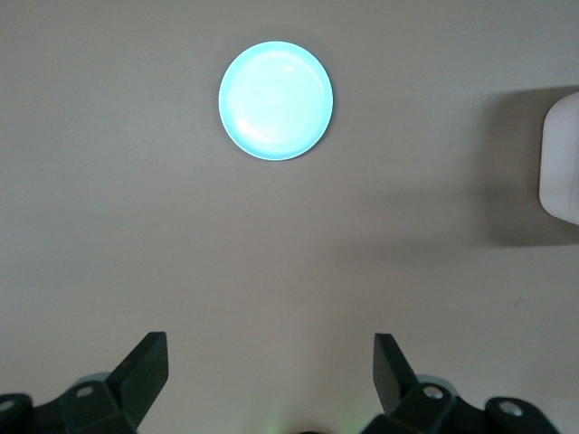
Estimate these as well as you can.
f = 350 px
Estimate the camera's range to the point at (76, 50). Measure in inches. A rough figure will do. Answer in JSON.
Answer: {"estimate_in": 23}
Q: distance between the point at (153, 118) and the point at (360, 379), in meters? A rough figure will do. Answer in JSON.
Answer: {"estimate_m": 0.60}
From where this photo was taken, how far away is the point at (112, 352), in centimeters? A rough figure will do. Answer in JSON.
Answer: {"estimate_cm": 69}
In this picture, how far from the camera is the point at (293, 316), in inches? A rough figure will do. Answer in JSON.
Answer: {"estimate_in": 25}
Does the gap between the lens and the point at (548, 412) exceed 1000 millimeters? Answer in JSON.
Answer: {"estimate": false}
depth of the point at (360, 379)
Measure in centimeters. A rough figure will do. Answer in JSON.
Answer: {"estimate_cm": 66}
